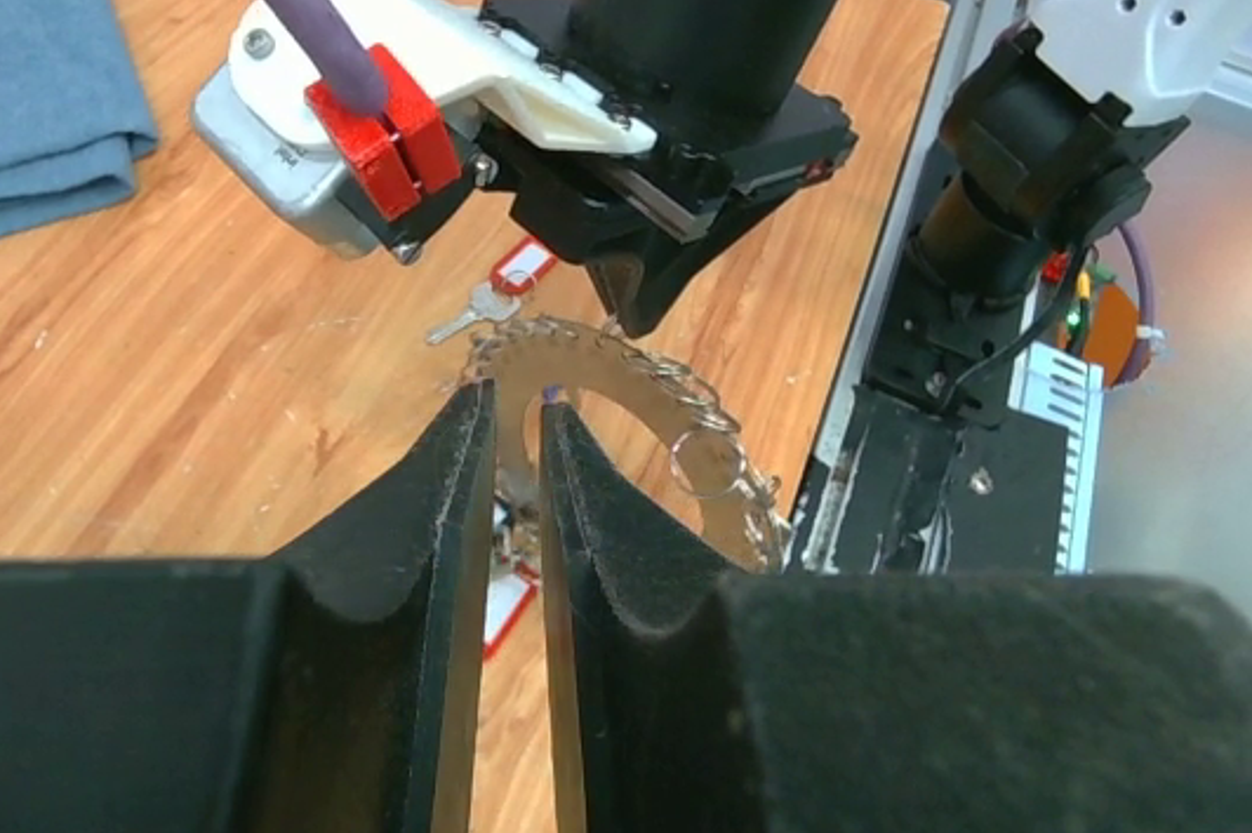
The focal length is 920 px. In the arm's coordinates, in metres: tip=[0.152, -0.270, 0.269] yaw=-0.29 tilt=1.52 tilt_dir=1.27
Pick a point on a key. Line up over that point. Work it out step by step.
Key: at (488, 304)
Where the gripper would land: (465, 748)
Gap right in the picture ~ 0.001 m
Gap up in the picture ~ 0.208 m
Picture right, in the arm's axes = (cos(yaw), sin(yaw)) = (cos(-0.29), sin(-0.29)) = (0.958, -0.286)
Picture up, in the arm's axes = (-sin(yaw), cos(yaw)) = (0.286, 0.958)
Move = gap right * picture right + gap up * picture up = 0.001 * (0.958, -0.286) + 0.208 * (0.286, 0.958) = (0.060, 0.199) m
Target = tip + move = (0.152, -0.270) + (0.060, 0.199) = (0.212, -0.071) m
Distance to move = sqrt(0.060**2 + 0.199**2) = 0.208 m
Already lined up (within 0.02 m)? 0.208 >= 0.02, so no
